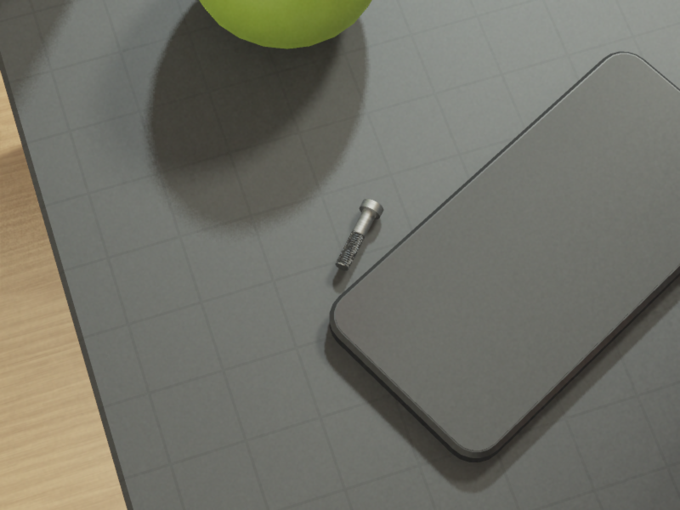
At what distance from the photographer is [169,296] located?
0.557 m

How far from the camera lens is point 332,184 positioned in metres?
0.574

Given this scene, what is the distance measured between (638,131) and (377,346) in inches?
4.73

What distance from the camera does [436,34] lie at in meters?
0.598

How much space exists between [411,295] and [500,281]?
3.0 centimetres

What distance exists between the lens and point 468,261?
55.4cm

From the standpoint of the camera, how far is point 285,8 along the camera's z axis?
0.549 metres

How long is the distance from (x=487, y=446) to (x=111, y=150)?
165 millimetres

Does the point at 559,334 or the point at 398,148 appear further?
the point at 398,148

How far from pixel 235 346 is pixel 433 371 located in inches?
2.59

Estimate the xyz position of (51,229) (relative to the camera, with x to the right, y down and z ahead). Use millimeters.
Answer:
(-98, -9, 566)

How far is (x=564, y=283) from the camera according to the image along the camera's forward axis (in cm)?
55.2

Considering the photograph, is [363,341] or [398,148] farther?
[398,148]

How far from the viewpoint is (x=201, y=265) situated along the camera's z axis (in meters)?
0.561

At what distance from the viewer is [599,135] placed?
0.574 m

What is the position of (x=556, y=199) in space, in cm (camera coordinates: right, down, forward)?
(7.3, -1.9, 56.4)

